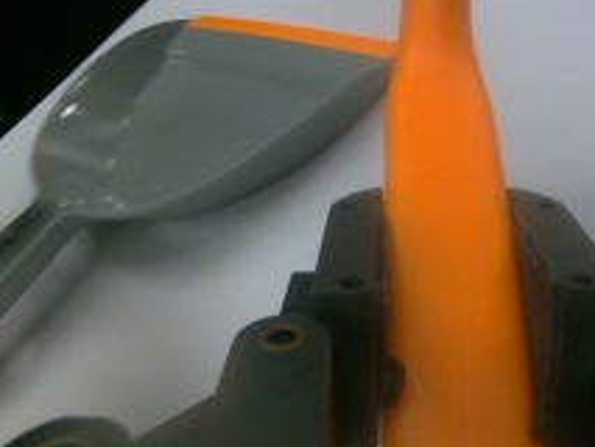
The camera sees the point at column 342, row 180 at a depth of 24.8 cm.
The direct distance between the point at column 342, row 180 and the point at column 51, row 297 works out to 14.8 cm.
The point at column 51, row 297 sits 29.7 cm from the camera.
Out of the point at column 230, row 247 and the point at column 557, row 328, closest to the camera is the point at column 557, row 328.
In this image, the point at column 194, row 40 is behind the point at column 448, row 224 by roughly 28.3 cm.
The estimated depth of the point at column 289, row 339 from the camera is 7.4 cm.
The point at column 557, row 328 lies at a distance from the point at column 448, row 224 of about 2.2 cm.
